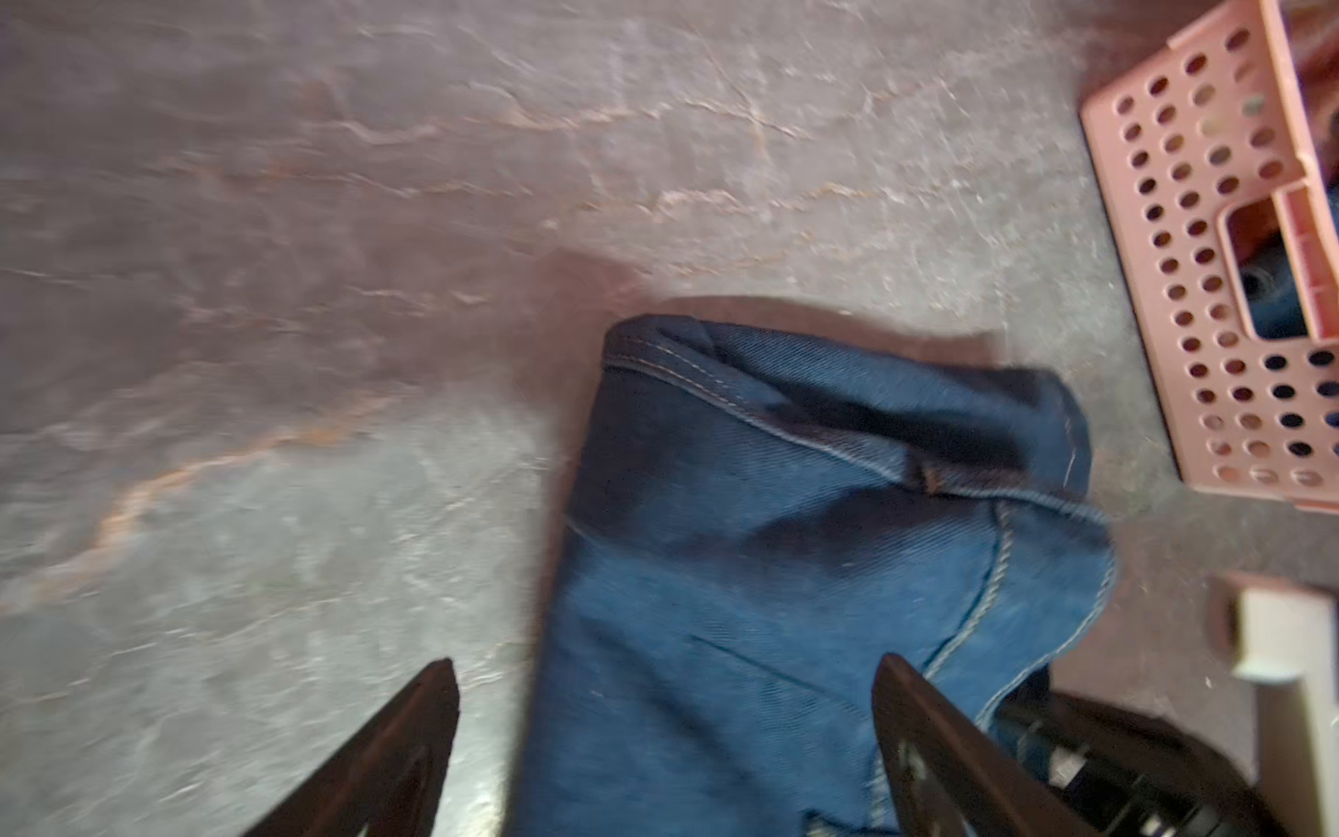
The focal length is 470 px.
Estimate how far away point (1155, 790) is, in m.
0.17
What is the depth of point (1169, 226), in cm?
26.4
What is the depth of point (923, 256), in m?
0.25
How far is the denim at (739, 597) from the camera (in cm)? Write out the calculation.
Physical size ≈ 21.4 cm
Edges: (555, 570), (1067, 647)
Apparent size = √((1067 - 555)² + (647 - 570)²) = 518 px
Distance = focal length × physical size / apparent size = 470 × 21.4 / 518 = 19.4 cm
